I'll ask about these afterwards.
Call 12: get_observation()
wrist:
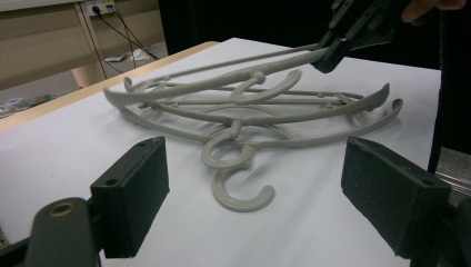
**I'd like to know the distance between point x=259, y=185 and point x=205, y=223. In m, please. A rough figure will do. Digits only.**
0.07

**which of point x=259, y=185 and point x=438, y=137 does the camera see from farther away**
point x=438, y=137

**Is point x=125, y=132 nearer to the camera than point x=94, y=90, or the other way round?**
point x=125, y=132

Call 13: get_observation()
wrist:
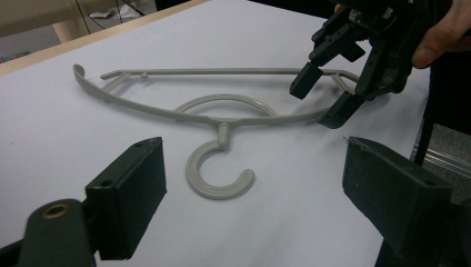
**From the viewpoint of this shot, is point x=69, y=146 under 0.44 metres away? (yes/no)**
yes

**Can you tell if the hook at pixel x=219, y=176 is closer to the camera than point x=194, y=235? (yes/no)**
no

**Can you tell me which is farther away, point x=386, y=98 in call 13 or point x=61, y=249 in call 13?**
point x=386, y=98 in call 13

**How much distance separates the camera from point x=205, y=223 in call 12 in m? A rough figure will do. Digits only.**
0.22

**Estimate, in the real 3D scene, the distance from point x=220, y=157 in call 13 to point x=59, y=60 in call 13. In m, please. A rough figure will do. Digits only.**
0.33

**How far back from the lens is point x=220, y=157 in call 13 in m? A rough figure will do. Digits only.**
0.25

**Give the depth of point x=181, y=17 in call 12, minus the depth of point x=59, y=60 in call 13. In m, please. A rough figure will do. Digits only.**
1.05

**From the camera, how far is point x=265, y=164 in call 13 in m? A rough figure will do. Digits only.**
0.24

